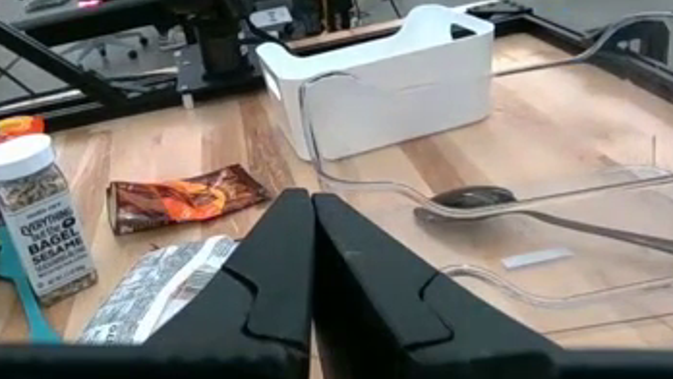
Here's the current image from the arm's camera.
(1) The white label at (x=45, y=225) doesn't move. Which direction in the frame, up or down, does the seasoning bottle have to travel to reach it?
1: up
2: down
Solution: 2
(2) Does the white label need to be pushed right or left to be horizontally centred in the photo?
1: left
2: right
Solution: 2
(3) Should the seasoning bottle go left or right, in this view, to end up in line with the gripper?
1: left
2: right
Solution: 2
